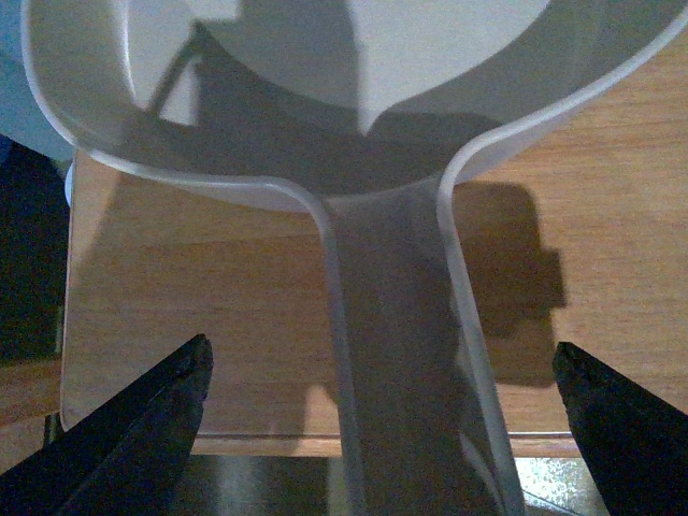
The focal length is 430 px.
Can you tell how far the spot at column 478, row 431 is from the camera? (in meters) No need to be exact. ~0.08 meters.
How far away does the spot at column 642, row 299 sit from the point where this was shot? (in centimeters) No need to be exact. ~14 centimeters.
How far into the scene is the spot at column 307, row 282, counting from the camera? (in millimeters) ~162 millimeters.
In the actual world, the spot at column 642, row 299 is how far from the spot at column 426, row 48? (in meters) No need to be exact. ~0.12 meters.
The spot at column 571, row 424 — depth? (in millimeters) ~96 millimeters.
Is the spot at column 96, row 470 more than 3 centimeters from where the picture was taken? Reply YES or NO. YES.
